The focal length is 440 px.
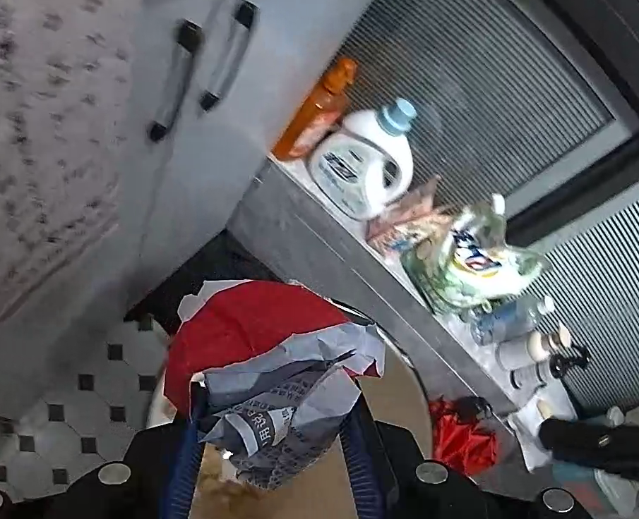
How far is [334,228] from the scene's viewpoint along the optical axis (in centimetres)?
85.5

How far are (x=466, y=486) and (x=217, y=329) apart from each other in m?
0.072

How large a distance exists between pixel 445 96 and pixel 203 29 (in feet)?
1.826

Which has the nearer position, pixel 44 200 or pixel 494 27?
pixel 44 200

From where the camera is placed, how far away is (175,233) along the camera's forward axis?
66.3 cm

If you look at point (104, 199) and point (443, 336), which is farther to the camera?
point (443, 336)

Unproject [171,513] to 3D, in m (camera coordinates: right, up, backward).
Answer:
(-0.026, -0.047, -0.067)

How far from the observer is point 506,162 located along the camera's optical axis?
0.721 metres

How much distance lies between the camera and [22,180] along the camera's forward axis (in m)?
0.185

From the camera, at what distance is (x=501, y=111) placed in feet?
2.181

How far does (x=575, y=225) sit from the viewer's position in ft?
2.289

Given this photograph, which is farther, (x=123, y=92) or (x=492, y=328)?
(x=492, y=328)

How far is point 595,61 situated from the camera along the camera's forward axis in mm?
505

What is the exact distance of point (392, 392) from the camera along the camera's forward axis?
38.0 centimetres

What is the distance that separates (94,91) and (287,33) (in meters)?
0.266

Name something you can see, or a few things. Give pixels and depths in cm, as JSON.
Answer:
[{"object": "round trash bin", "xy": [402, 397], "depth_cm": 37.8}]

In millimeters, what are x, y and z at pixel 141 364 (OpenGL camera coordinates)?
(-398, -236, -900)

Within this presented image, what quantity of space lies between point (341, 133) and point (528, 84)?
1.125ft
